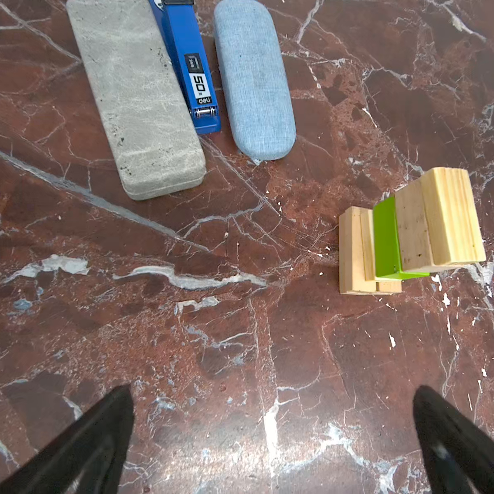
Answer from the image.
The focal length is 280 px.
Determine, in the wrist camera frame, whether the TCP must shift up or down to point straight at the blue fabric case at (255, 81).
Up
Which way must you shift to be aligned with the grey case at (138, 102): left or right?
Left
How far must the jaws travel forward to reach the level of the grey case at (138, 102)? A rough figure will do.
About 19 centimetres
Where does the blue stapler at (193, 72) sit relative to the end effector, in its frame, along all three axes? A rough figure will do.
Left by 7 centimetres, up by 11 centimetres, forward by 21 centimetres
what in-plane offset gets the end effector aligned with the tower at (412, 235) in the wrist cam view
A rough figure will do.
Right by 10 centimetres, up by 0 centimetres
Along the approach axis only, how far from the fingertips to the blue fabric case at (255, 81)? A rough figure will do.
About 23 centimetres
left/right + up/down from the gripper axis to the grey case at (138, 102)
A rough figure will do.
Left by 11 centimetres, up by 8 centimetres
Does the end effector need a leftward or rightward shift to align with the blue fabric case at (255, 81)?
Left
